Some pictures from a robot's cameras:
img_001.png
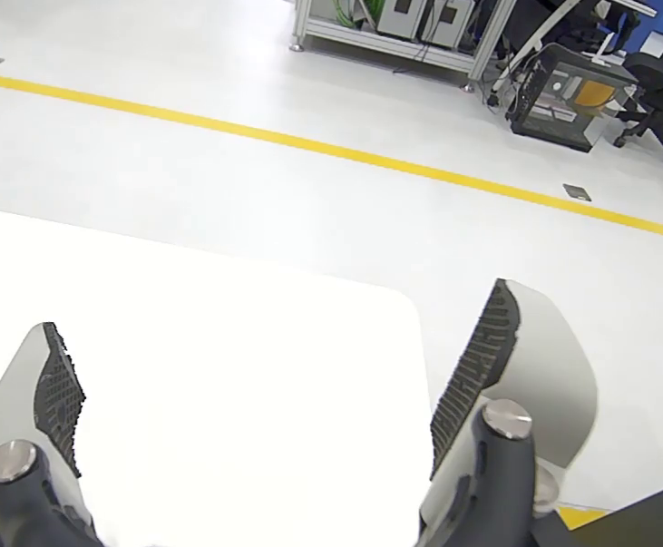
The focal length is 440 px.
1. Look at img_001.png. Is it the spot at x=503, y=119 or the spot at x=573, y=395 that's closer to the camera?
The spot at x=573, y=395.
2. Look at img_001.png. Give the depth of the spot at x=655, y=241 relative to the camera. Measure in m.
Approx. 2.10 m.
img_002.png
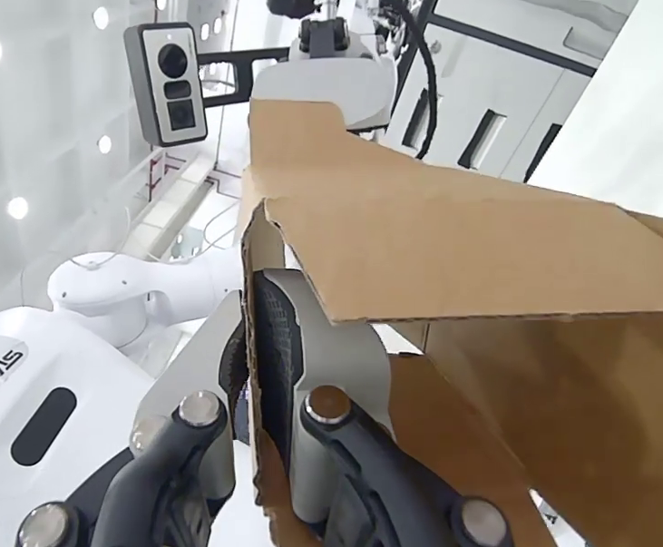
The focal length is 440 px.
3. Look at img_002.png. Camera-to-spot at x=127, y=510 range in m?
Approx. 0.06 m.
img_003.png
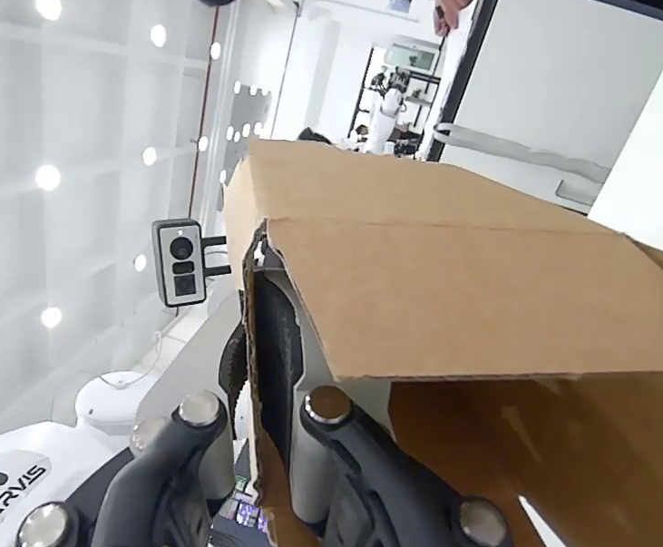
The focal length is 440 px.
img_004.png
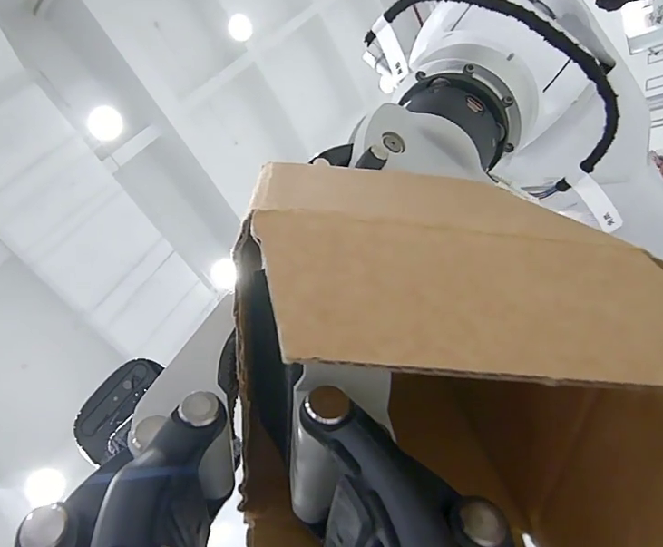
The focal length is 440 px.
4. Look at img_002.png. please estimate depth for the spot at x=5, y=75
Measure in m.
Approx. 4.18 m.
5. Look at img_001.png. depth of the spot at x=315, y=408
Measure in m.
Approx. 0.34 m.
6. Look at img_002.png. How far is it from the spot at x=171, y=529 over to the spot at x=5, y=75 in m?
Approx. 5.70 m.
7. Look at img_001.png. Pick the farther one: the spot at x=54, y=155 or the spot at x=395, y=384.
The spot at x=54, y=155.
